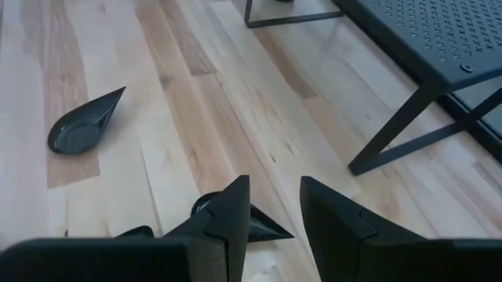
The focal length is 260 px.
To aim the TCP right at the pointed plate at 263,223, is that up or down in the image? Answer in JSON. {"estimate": "down"}
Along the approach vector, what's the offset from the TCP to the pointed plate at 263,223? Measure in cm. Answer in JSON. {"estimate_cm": 9.9}
